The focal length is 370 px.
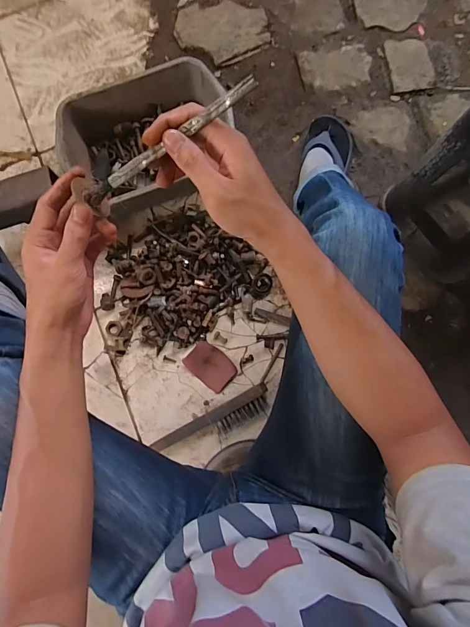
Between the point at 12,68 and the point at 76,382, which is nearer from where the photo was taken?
the point at 76,382

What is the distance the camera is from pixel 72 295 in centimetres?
31.8

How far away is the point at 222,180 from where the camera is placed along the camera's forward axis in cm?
27.9

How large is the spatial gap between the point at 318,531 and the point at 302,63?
94.1 centimetres

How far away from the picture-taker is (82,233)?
30.9cm

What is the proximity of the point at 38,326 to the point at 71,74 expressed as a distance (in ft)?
2.808

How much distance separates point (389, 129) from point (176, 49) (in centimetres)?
53.8

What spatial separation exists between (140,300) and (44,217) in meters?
0.442

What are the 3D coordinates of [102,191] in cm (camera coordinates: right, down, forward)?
(-11.2, -10.3, 31.1)

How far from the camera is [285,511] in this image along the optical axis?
402 mm

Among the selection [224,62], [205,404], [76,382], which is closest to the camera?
[76,382]

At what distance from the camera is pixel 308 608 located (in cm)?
27.8

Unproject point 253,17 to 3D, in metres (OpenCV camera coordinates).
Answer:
(0.045, -0.705, 0.872)

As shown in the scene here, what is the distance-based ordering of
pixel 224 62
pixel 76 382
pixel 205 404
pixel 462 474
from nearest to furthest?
1. pixel 462 474
2. pixel 76 382
3. pixel 205 404
4. pixel 224 62

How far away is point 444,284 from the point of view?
2.511 feet

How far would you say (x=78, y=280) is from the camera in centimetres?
31.4

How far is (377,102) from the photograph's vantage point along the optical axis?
82.5 centimetres

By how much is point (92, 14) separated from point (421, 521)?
121.0cm

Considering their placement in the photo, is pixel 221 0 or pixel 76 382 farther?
pixel 221 0

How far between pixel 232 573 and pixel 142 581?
122 millimetres

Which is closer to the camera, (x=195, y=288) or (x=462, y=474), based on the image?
(x=462, y=474)

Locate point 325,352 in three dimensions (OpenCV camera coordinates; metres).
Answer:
(0.084, 0.036, 0.340)

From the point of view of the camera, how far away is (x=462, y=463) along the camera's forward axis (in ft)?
0.967
